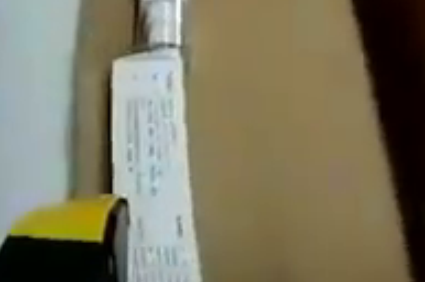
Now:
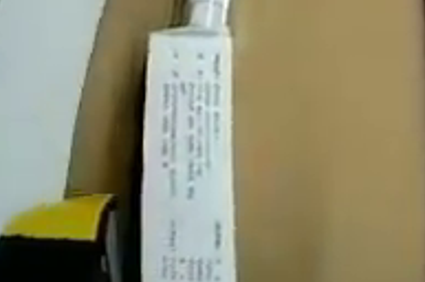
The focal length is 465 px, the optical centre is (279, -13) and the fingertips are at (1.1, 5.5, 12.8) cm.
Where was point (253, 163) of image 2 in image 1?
[212, 159]
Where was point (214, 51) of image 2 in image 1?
[167, 70]
